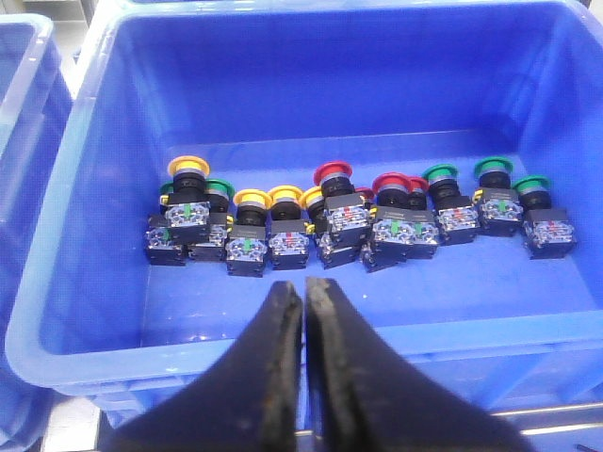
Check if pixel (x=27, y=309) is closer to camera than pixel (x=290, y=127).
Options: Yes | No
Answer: Yes
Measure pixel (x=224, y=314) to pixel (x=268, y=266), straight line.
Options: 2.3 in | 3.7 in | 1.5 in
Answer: 2.3 in
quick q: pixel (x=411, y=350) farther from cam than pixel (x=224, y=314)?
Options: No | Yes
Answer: No
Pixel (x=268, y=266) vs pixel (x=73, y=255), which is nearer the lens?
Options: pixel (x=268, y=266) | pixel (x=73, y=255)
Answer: pixel (x=73, y=255)
